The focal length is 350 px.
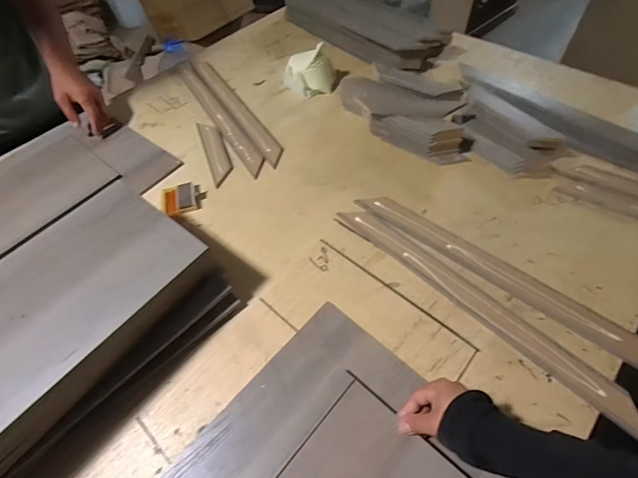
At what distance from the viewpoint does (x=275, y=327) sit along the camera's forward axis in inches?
21.75

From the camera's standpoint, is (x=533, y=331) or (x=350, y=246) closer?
(x=533, y=331)

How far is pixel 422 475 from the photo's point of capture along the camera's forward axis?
1.358ft

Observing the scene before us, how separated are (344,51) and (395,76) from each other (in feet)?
0.799

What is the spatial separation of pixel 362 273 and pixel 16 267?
20.36 inches

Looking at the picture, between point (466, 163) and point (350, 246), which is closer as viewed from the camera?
point (350, 246)

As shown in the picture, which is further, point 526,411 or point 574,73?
point 574,73

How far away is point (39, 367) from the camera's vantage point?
0.420 m

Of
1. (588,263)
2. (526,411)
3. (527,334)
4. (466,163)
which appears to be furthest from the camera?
(466,163)

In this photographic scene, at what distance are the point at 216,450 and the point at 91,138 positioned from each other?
0.746 m

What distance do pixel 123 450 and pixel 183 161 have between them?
54.6 centimetres

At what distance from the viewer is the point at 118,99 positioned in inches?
36.46

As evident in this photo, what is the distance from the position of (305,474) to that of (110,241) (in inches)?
16.77

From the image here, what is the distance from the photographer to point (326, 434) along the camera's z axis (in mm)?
442

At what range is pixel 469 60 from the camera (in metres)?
0.926

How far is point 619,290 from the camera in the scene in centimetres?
55.5

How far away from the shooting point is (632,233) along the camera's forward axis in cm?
60.3

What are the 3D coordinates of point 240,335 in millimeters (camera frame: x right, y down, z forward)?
(-124, 152, 551)

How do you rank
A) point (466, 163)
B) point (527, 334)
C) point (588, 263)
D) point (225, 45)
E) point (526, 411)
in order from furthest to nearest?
point (225, 45) > point (466, 163) > point (588, 263) > point (527, 334) > point (526, 411)

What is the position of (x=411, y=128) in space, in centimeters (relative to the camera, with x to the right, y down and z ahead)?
(18.6, -22.3, 70.6)

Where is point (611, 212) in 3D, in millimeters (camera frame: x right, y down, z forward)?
(519, -46, 625)

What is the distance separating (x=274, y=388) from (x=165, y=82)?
862mm

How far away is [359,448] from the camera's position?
433 millimetres
